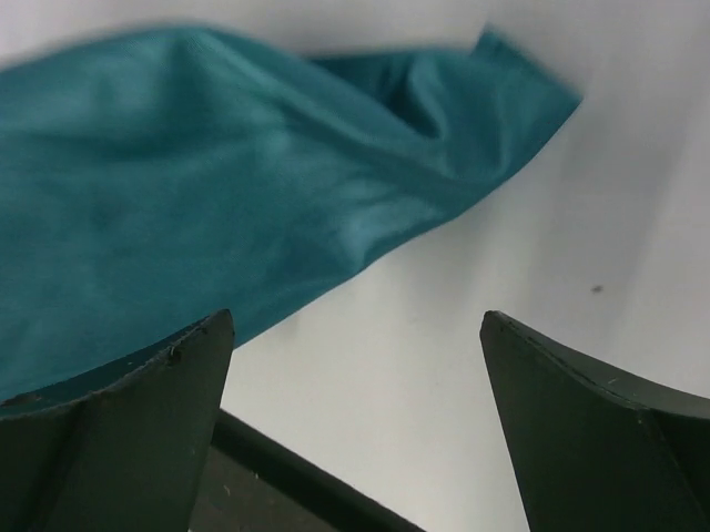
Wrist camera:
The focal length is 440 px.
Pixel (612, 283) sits 18 centimeters from the camera.
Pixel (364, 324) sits 26 centimeters from the camera.
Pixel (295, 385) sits 30 centimeters from the camera.
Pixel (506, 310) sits 21 centimeters from the camera.
